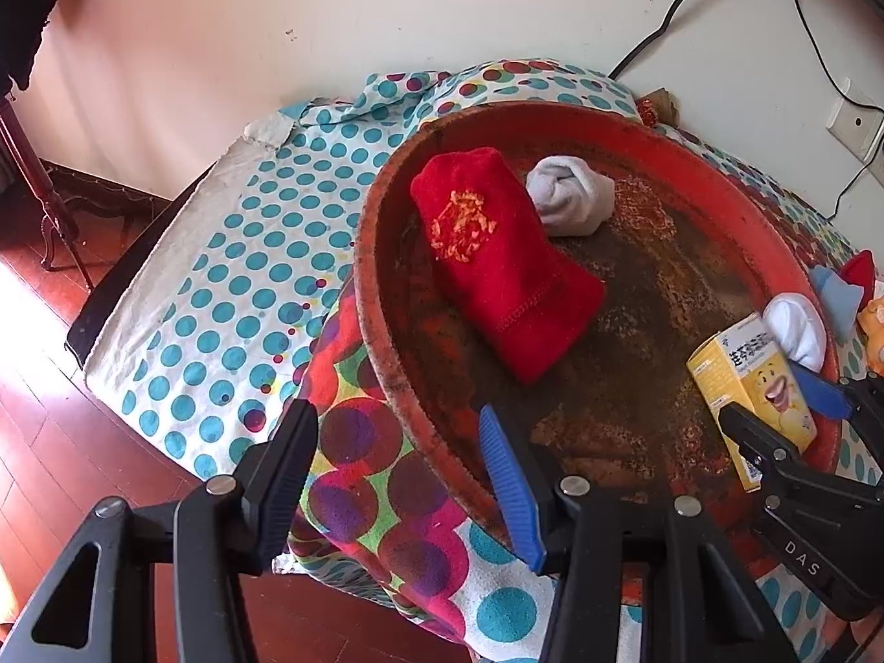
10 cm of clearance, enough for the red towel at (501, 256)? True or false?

true

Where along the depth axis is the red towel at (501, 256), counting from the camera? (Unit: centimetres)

15.4

